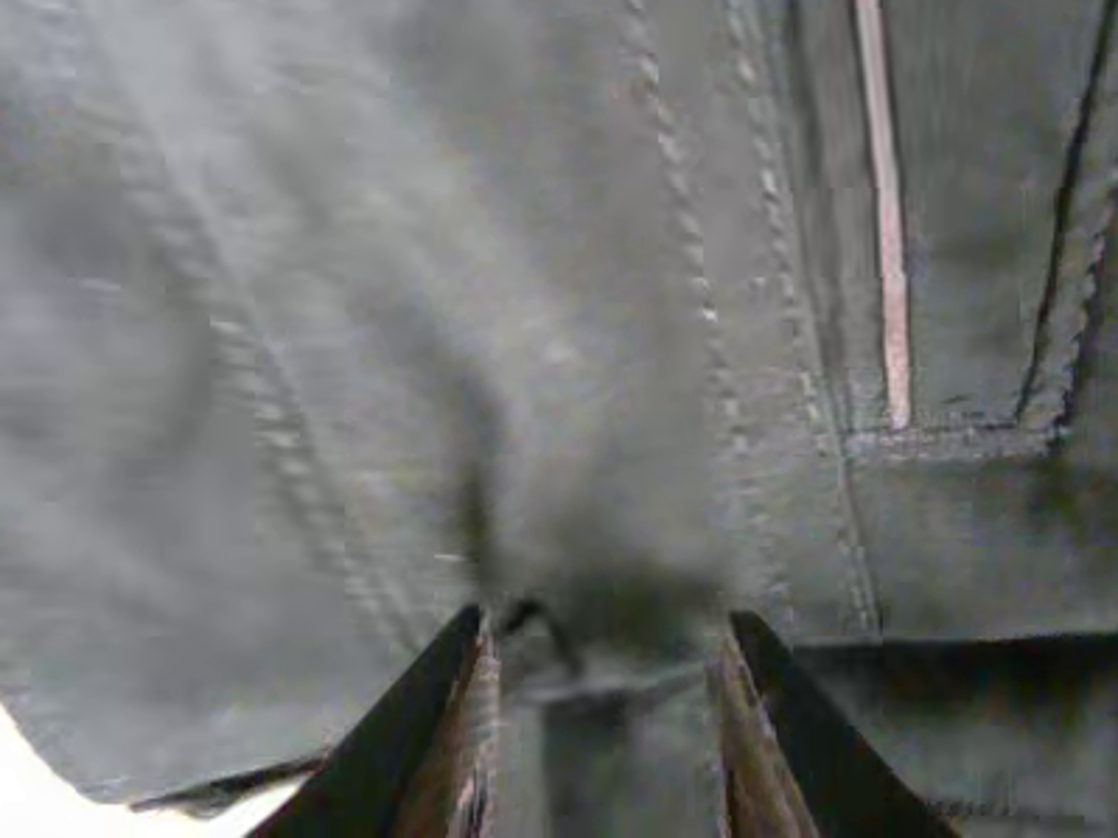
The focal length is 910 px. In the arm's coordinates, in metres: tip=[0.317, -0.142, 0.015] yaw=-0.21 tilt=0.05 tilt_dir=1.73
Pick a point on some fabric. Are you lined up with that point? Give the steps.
Fabric: pixel (298, 264)
Going straight down, the gripper lands at: (611, 543)
Error right in the image ≈ -0.037 m
Error up in the image ≈ 0.034 m
Image right, in the arm's axes = (cos(yaw), sin(yaw)) = (cos(-0.21), sin(-0.21)) = (0.978, -0.208)
Image up, in the arm's axes = (-sin(yaw), cos(yaw)) = (0.208, 0.978)
Move = error right · image right + error up · image up = -0.037 · (0.978, -0.208) + 0.034 · (0.208, 0.978) = (-0.029, 0.041) m
Target = tip + move = (0.317, -0.142) + (-0.029, 0.041) = (0.288, -0.101) m
Length of the move = √((-0.029)² + 0.041²) = 0.050 m
Lined up (within 0.02 m)? 0.050 ≥ 0.02, so no
